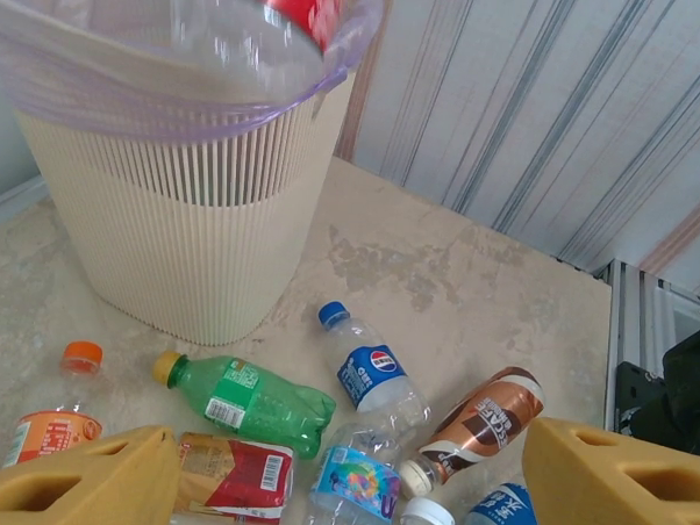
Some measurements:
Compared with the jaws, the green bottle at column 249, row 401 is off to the left.
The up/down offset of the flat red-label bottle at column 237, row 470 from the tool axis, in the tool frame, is 0.204 m down.
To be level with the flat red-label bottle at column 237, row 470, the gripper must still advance 0.167 m.
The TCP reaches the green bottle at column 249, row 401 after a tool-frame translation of 0.079 m left, 0.184 m down and 0.220 m forward.
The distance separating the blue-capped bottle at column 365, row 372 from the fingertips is 0.332 m.
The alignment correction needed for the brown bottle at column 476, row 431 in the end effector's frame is 0.117 m right and 0.231 m down.
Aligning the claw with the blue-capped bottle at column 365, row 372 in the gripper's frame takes 0.018 m right and 0.193 m down.
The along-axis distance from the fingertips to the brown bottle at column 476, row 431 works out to 0.234 m.
